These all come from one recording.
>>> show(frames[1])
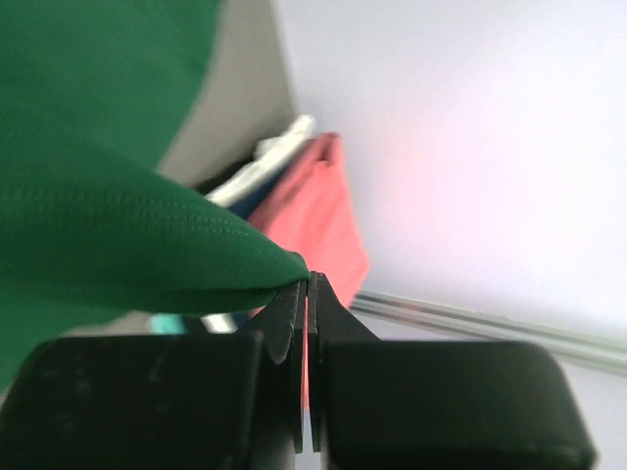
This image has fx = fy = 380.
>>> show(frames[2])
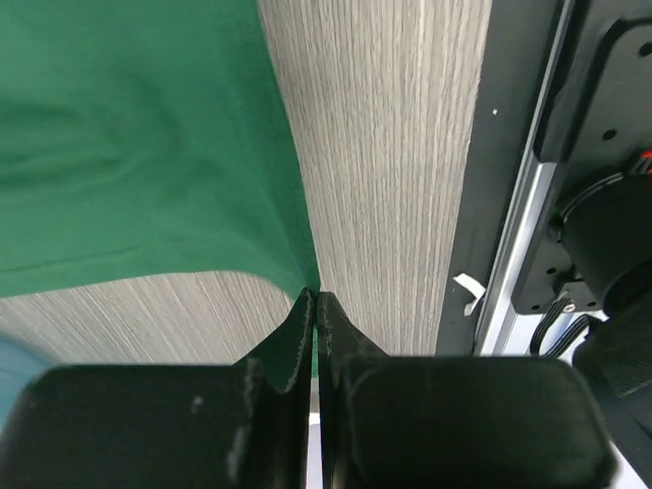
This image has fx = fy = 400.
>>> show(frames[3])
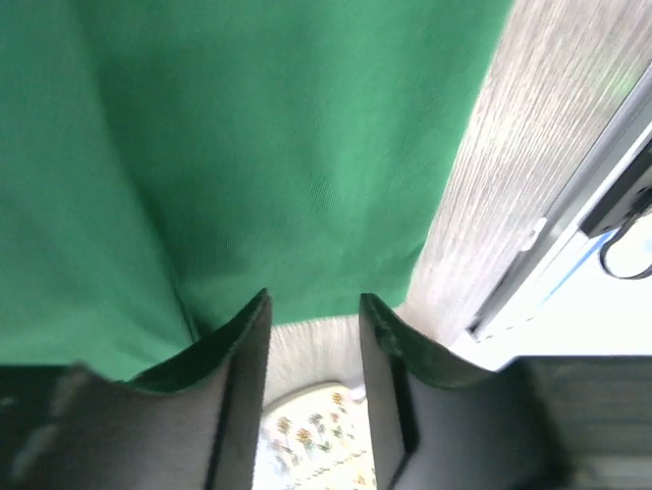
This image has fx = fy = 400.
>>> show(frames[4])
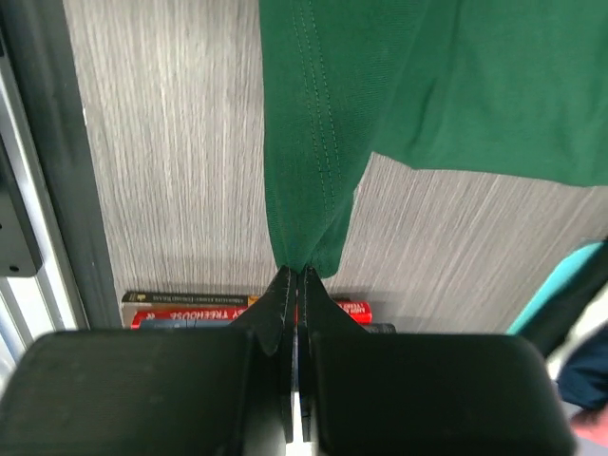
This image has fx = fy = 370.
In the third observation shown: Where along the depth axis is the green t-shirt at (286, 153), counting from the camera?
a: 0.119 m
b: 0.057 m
a

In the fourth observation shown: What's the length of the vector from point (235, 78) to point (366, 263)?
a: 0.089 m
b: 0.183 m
b

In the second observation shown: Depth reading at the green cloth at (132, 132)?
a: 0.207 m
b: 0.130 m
a

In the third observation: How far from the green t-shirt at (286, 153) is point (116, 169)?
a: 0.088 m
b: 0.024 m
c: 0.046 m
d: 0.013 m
c

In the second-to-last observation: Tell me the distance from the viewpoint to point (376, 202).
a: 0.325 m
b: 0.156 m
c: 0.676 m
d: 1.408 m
b

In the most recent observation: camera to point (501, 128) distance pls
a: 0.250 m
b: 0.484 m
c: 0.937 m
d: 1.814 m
a

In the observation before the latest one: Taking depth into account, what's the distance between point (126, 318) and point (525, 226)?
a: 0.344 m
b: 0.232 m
b

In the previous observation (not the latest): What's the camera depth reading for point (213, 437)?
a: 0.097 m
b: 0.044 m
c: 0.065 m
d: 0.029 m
c

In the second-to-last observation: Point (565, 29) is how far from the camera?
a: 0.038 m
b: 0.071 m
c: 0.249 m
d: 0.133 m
d

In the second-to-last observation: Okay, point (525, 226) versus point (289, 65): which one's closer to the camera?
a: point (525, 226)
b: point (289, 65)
b

